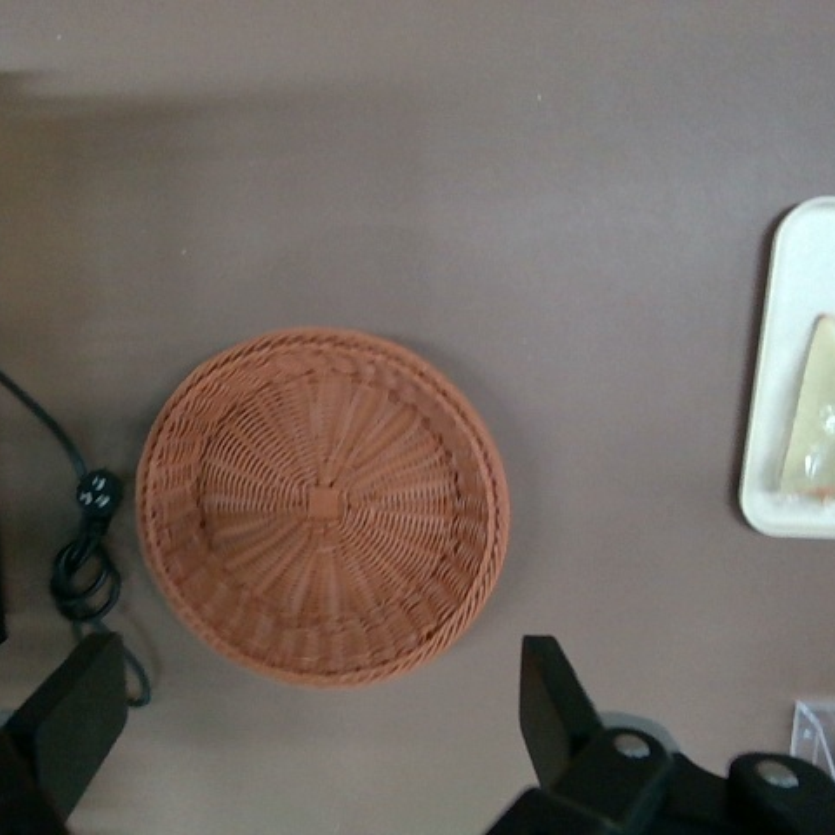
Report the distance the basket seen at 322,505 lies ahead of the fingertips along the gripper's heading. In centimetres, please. About 39.2 cm along the axis.
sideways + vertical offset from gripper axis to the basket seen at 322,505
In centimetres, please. Go 3.2 cm left and 7.9 cm down.
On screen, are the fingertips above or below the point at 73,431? The fingertips appear below the point at 73,431 in the image.
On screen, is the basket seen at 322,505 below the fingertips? No.
